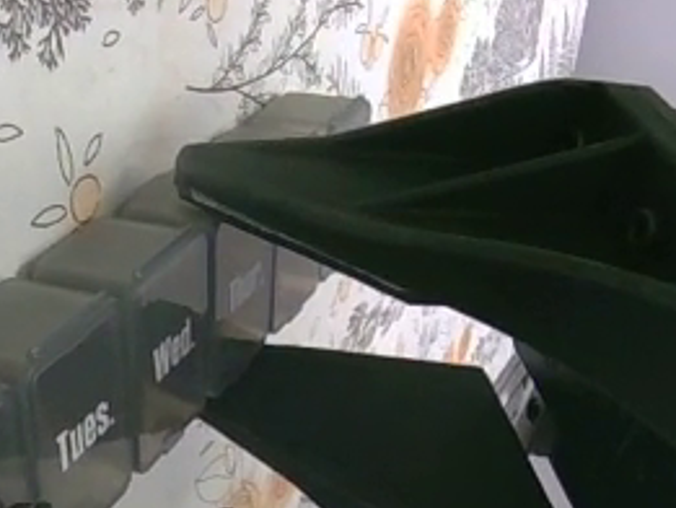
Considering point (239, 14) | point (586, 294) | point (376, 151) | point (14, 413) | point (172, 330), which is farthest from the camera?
point (239, 14)

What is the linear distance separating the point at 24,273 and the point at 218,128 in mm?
74

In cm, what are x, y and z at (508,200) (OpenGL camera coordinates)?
(2.8, 0.8, -18.5)

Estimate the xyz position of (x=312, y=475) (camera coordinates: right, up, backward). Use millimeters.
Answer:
(-5, -43, -195)

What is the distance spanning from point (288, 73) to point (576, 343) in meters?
0.129

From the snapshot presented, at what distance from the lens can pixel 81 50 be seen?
175 millimetres

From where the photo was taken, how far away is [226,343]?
20.1cm

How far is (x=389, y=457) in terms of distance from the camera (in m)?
0.203

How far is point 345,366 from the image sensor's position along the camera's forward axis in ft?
0.733

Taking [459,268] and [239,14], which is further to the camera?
[239,14]

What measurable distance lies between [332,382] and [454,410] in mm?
27

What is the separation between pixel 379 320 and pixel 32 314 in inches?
9.99

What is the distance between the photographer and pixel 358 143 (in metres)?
0.197

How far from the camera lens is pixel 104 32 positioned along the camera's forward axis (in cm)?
18.1

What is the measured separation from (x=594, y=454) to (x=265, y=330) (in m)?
0.069

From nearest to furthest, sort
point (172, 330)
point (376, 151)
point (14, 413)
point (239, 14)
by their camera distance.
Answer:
point (14, 413), point (172, 330), point (376, 151), point (239, 14)

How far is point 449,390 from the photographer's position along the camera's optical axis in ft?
0.746

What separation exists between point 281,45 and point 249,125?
0.095ft

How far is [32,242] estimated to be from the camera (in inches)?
6.68

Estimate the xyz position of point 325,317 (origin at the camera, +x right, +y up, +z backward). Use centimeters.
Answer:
(-0.5, -2.1, -33.3)

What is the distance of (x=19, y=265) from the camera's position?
0.167 meters

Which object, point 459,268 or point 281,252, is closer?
point 459,268
